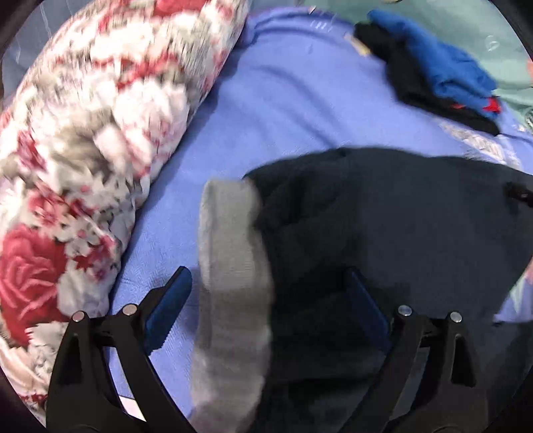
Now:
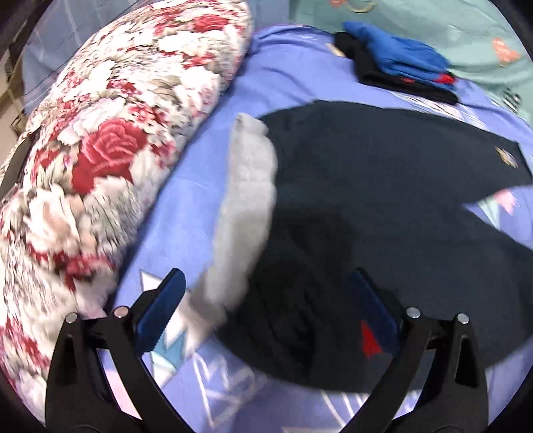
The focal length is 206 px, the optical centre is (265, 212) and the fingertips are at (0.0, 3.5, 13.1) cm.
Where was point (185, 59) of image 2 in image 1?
[125, 70]
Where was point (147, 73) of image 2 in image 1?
[58, 116]
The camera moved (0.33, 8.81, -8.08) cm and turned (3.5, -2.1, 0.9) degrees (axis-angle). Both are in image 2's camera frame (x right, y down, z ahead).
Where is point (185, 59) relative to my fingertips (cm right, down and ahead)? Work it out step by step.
In image 1: (125, 70)
Lens distortion: too large to triangulate
Estimated depth ≈ 19.0 cm
Right of the camera ≈ -10.1 cm
Down from the camera ≈ -19.1 cm
From the fingertips = (right, down, depth) − fingertips = (-10.1, -19.1, 19.0) − (0.0, 3.5, 13.1) = (-10.1, -22.6, 5.9) cm
Between the fingers? no
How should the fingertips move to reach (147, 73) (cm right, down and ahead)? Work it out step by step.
In image 1: (58, 116)
Lens distortion: too large to triangulate
Estimated depth ≈ 15.8 cm
Right of the camera ≈ -13.0 cm
Down from the camera ≈ -15.2 cm
From the fingertips = (right, down, depth) − fingertips = (-13.0, -15.2, 15.8) − (0.0, 3.5, 13.1) = (-13.0, -18.7, 2.7) cm
Between the fingers? no
